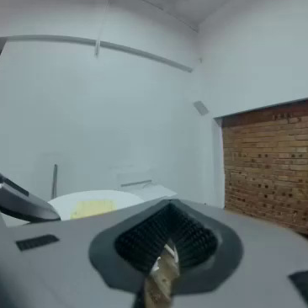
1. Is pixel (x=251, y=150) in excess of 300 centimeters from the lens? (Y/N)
N
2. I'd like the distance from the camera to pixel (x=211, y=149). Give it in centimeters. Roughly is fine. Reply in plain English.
The camera sees pixel (x=211, y=149) at a depth of 151 centimeters.
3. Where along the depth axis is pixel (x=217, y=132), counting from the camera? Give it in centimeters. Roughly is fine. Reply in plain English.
The depth of pixel (x=217, y=132) is 152 centimeters.
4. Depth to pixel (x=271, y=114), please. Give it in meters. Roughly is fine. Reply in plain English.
The estimated depth of pixel (x=271, y=114) from the camera is 0.94 meters.
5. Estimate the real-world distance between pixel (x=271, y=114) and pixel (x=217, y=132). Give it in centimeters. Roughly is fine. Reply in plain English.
The 3D distance between pixel (x=271, y=114) and pixel (x=217, y=132) comes to 70 centimeters.
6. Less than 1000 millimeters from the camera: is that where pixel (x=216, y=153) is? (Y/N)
N
